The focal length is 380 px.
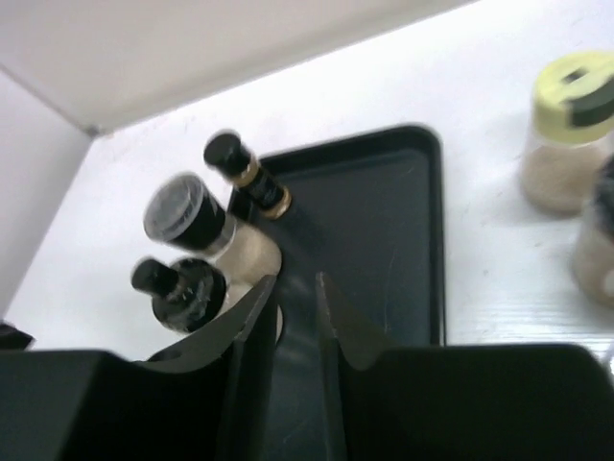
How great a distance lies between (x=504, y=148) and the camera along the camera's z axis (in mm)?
341

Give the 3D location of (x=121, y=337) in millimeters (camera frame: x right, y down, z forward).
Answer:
(-230, 128, 461)

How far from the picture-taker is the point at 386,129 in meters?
0.385

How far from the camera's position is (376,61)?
48.0cm

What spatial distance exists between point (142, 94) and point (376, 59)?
18.12 inches

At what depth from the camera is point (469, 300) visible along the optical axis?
0.294 metres

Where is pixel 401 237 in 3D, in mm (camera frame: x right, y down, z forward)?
(85, 4, 346)

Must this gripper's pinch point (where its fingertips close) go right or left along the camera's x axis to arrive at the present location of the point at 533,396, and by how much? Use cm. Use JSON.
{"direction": "right", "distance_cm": 2.4}

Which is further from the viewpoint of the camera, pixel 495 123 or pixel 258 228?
pixel 258 228

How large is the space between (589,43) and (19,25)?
78.0 centimetres

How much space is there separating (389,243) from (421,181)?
0.070 meters

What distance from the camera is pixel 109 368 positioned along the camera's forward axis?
0.132ft

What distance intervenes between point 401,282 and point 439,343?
0.069m

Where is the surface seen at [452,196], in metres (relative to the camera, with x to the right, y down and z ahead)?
(0.131, -0.034, 0.342)

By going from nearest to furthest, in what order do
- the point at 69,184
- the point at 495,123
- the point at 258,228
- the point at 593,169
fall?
the point at 593,169 → the point at 495,123 → the point at 258,228 → the point at 69,184

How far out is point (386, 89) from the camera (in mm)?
448

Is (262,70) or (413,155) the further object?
(262,70)

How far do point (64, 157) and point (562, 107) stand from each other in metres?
0.889

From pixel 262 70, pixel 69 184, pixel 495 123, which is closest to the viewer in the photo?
pixel 495 123

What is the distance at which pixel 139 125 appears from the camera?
0.713 metres

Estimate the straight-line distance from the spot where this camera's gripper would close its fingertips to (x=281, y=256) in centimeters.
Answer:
24.9

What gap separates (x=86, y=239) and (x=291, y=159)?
391 mm

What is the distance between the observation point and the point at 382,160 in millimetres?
398

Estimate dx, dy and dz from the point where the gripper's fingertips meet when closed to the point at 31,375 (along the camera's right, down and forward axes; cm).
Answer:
(-2.0, -0.7, -11.6)

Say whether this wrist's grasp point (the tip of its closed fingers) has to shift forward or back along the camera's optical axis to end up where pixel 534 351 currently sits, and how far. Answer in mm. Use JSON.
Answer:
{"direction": "back", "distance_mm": 116}

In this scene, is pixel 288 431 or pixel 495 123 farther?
pixel 495 123

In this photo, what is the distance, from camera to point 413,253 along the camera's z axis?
33.3 cm
